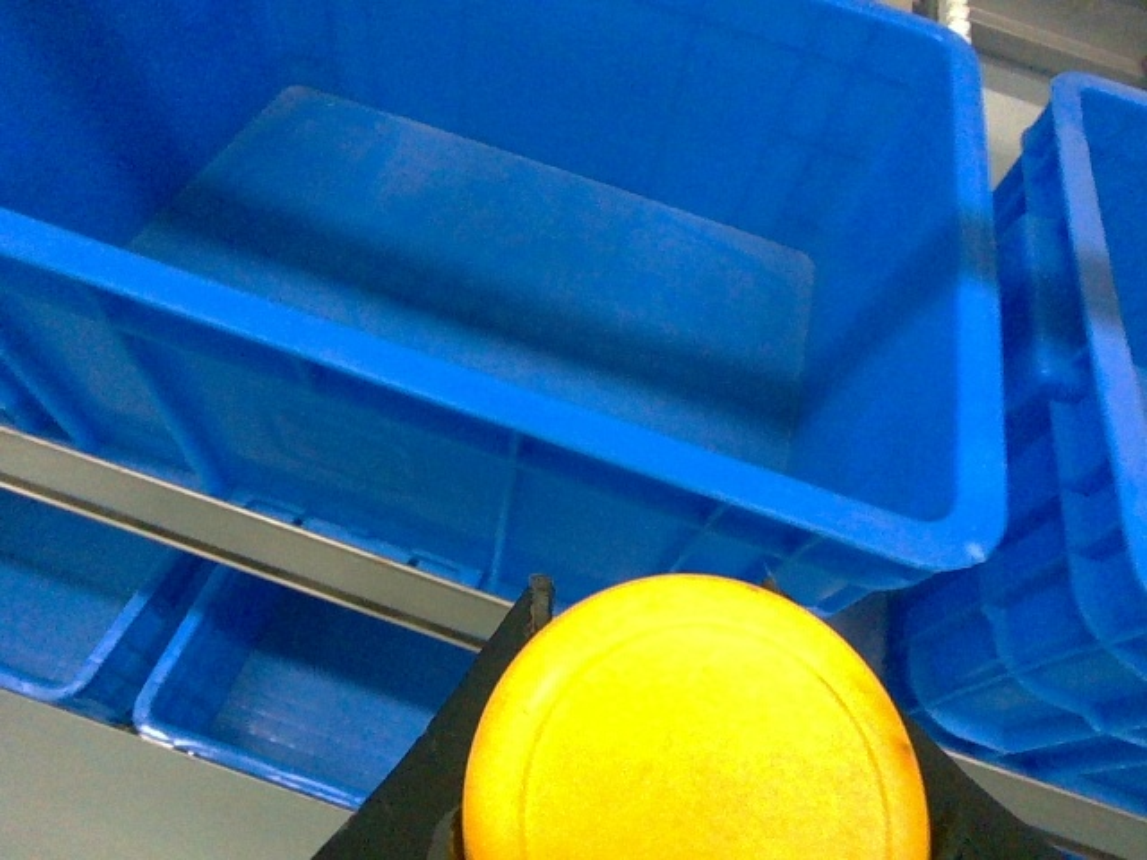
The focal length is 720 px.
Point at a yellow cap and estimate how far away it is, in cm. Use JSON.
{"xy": [690, 717], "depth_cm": 6.4}
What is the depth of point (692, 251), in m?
0.49
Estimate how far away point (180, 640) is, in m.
0.64
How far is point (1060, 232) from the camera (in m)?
0.32
